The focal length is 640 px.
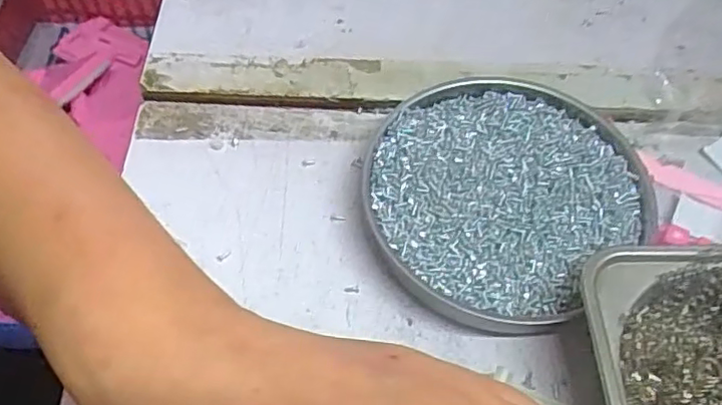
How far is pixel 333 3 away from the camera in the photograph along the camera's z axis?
1.290 ft

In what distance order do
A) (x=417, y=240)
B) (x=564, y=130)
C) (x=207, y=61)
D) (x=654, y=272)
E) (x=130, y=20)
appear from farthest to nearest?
(x=130, y=20), (x=207, y=61), (x=564, y=130), (x=417, y=240), (x=654, y=272)

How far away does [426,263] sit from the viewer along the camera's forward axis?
289mm

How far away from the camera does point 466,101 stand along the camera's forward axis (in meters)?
0.341

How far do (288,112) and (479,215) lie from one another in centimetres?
12.4

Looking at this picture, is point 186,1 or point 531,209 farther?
point 186,1

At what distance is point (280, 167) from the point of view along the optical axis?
337 mm

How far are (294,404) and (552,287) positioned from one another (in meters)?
0.161

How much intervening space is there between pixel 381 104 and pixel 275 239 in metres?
0.098

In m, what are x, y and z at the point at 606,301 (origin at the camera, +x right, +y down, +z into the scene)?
(0.099, 0.040, 0.257)

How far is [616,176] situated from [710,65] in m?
0.124

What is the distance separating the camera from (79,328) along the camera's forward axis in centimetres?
16.8

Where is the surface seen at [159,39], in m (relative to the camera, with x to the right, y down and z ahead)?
(-0.116, -0.094, 0.369)

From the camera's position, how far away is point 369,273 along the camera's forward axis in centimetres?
30.7

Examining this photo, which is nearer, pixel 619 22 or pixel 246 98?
pixel 246 98

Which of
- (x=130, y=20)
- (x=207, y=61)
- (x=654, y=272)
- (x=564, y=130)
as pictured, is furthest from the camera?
(x=130, y=20)

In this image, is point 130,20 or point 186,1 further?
point 130,20

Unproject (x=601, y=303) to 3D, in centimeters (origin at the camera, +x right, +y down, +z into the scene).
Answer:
(9.7, 4.1, 25.7)

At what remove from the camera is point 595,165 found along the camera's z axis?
316 mm

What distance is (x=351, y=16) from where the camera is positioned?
389mm

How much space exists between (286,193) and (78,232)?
0.148 meters

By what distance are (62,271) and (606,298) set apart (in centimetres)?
20.0

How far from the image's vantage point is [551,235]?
0.297 metres
